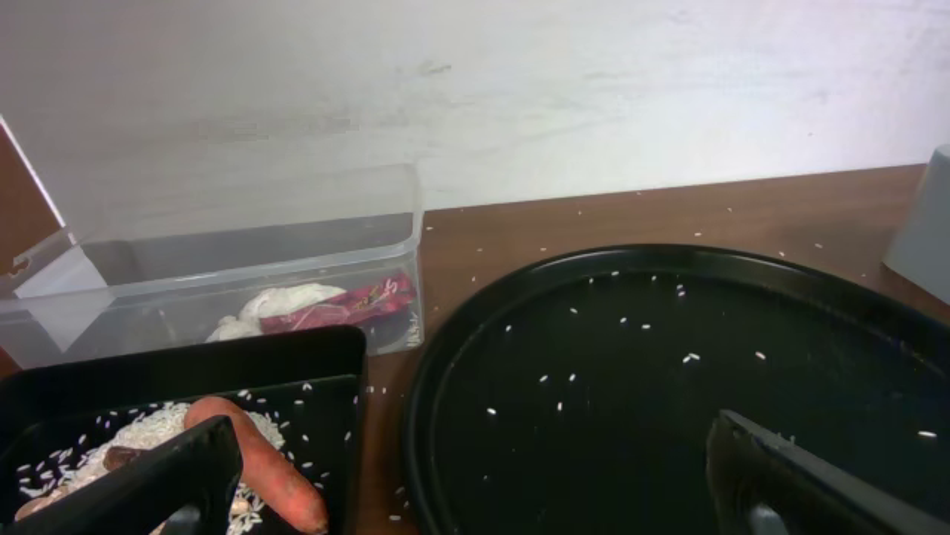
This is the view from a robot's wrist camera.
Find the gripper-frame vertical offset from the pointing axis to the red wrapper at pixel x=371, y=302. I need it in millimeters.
Down: 105 mm.
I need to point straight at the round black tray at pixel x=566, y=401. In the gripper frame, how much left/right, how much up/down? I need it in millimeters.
Right: 60 mm, then down: 146 mm.
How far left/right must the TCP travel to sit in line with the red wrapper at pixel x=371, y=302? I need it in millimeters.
Left: 76 mm.
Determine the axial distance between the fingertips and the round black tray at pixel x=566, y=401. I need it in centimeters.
About 17.5 cm.
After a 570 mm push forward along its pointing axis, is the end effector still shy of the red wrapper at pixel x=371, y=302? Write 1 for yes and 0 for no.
0
